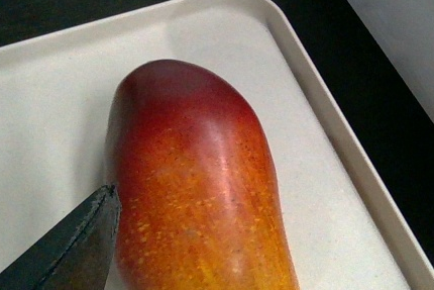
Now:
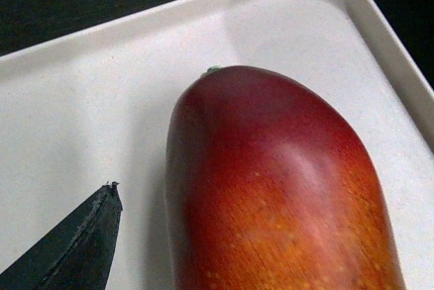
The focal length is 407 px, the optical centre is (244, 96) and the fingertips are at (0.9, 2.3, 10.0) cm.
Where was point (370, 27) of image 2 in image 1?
[283, 38]
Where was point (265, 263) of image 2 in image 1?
[171, 188]
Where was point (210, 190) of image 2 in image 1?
[134, 142]
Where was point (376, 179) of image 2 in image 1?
[263, 138]
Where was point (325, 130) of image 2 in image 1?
[225, 103]
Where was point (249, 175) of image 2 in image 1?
[164, 130]
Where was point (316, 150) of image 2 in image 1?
[216, 114]
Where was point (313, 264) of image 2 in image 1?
[204, 188]
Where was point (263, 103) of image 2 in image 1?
[181, 83]
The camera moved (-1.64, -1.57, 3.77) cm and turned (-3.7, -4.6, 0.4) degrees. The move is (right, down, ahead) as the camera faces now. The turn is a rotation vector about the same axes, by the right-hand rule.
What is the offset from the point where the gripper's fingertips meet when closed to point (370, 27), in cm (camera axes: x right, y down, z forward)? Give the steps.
Match in image 1: (283, 38)
Lens distortion: small
Without the rotation = (283, 38) rotated by (3.7, 4.6, -0.4) degrees = (316, 10)
Parallax in x = 316 − 370 = -54 px
Pixels from centre = 316 − 244 = 72 px
Depth = (focal length × move right − pixels from centre × move ahead) / parallax = (407 × (-1.64) − 72 × 3.77) / (-54) = (-667.48 − 271.44) / (-54) = -938.92 / (-54) = 17.4 cm
Right of the camera = (x − centre x) × depth / focal length = (370 − 244) × 17.4 / 407 = 5.4 cm
Down from the camera = (y − centre y) × depth / focal length = (27 − 96) × 17.4 / 407 = -2.9 cm
Offset = (right, down, depth) − fingertips = (5.4, -2.9, 17.4) − (0.9, 2.3, 10.0) = (4.5, -5.2, 7.4) cm
If I closed now, would that point be between the fingertips? no
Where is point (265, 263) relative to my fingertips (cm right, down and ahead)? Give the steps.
Match in image 1: (171, 188)
Lens distortion: small
Without the rotation = (171, 188) rotated by (3.7, 4.6, -0.4) degrees = (206, 160)
Parallax in y = 160 − 263 = -103 px
Pixels from centre = 160 − 96 = 64 px
Depth = (focal length × move down − pixels from centre × move ahead) / parallax = (407 × (-1.57) − 64 × 3.77) / (-103) = (-638.99 − 241.28) / (-103) = -880.27 / (-103) = 8.5 cm
Right of the camera = (x − centre x) × depth / focal length = (265 − 244) × 8.5 / 407 = 0.4 cm
Down from the camera = (y − centre y) × depth / focal length = (263 − 96) × 8.5 / 407 = 3.5 cm
Offset = (right, down, depth) − fingertips = (0.4, 3.5, 8.5) − (0.9, 2.3, 10.0) = (-0.5, 1.2, -1.5) cm
If I closed now, would that point be between the fingertips? yes
